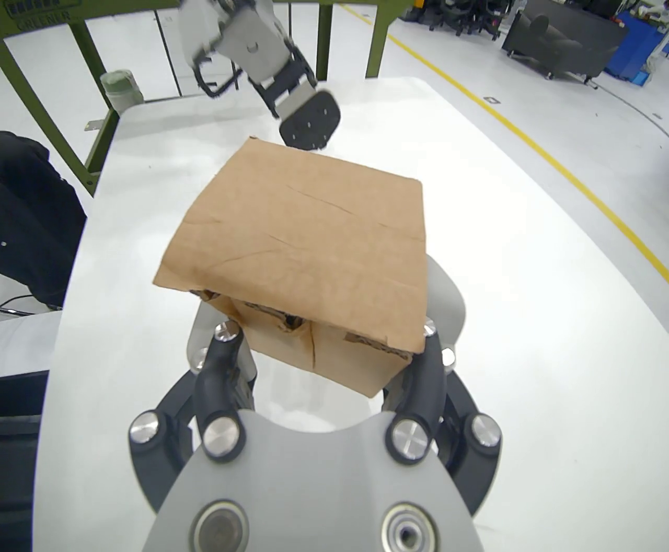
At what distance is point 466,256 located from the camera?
271mm

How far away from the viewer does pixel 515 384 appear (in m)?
0.203

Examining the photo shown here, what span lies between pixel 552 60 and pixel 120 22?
549.7 cm

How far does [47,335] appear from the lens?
429 mm

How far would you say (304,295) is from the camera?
0.237 ft

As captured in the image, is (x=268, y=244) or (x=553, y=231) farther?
(x=553, y=231)

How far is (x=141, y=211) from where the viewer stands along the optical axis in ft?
0.981

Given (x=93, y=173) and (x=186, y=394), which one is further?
(x=93, y=173)

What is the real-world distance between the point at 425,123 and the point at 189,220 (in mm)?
460

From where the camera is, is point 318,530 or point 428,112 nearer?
point 318,530

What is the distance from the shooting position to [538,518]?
154 mm

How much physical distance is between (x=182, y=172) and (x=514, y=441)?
45.9 cm

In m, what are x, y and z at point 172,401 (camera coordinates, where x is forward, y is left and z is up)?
(0.078, 0.047, -0.043)

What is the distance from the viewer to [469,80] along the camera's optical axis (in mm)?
2268

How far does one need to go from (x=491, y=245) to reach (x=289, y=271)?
0.952 feet

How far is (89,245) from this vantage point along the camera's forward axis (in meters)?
0.272

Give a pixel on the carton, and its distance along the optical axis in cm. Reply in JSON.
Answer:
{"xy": [308, 244], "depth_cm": 8.2}

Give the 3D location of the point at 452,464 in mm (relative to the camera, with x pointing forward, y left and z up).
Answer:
(64, -36, -54)
